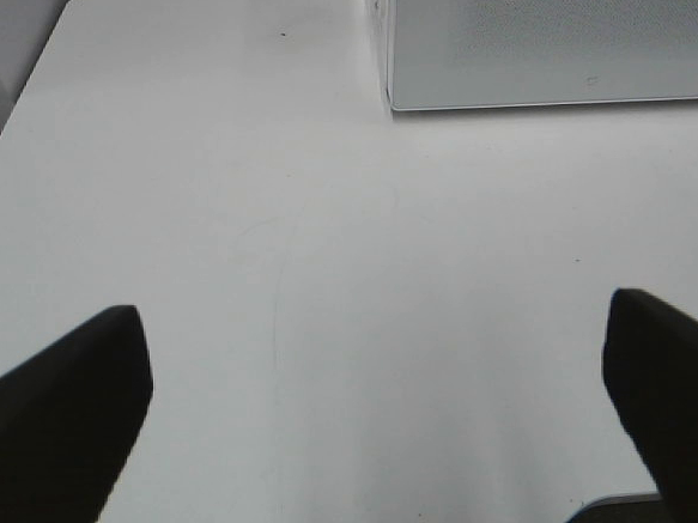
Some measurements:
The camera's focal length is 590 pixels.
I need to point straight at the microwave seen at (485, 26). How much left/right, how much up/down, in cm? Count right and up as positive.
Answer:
[9.1, 4.1]
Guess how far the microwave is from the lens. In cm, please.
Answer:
47.4
